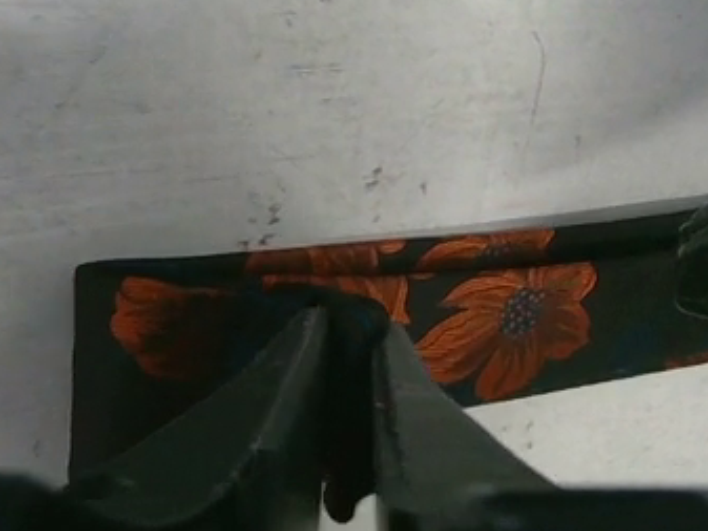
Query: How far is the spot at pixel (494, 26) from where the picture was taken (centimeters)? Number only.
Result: 17.5
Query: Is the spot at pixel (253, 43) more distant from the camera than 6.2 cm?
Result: Yep
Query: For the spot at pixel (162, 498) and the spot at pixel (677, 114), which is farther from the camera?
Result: spot at pixel (677, 114)
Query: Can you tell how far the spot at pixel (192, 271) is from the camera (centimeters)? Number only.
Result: 15.0
